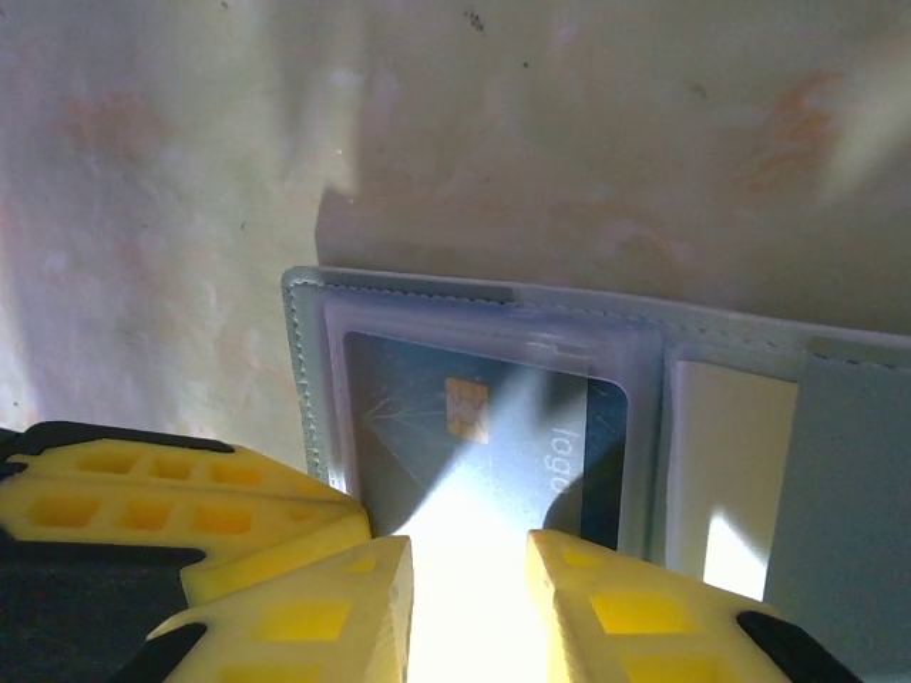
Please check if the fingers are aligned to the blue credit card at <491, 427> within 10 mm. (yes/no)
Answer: No.
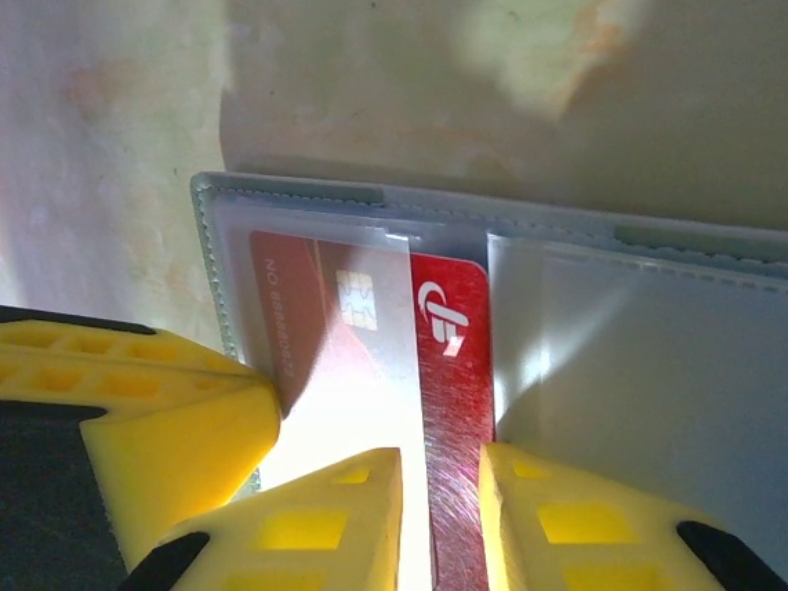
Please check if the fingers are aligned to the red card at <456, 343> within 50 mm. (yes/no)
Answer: Yes.
